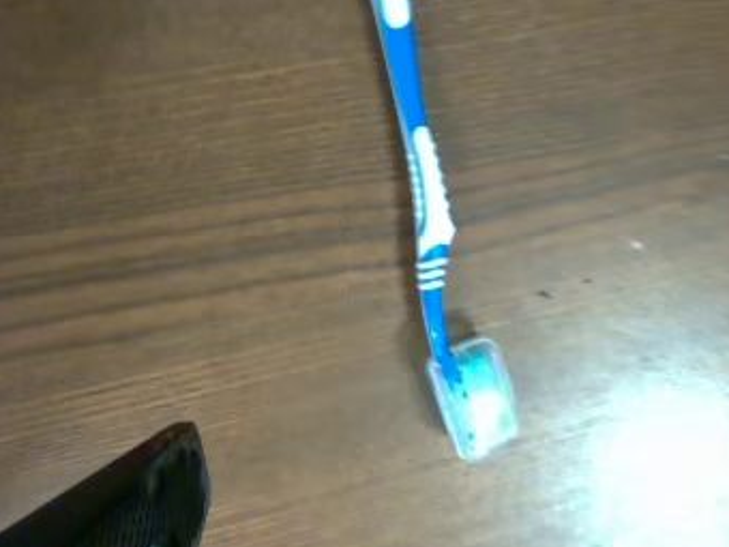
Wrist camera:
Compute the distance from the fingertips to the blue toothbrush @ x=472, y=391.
Approximately 13.3cm.

